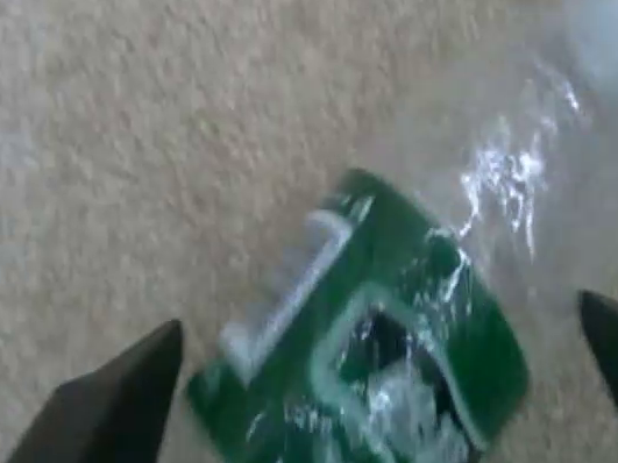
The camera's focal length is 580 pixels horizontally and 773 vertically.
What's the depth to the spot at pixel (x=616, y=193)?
6.8 inches
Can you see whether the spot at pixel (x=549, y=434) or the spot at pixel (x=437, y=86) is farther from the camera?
the spot at pixel (x=437, y=86)
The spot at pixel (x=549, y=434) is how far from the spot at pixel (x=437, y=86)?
3.5 inches
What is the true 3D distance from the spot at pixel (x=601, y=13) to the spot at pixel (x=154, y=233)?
5.8 inches
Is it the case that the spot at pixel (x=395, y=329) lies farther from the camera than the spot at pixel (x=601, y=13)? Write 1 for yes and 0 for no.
0
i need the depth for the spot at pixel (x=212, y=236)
7.0 inches
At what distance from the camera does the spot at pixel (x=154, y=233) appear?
7.1 inches
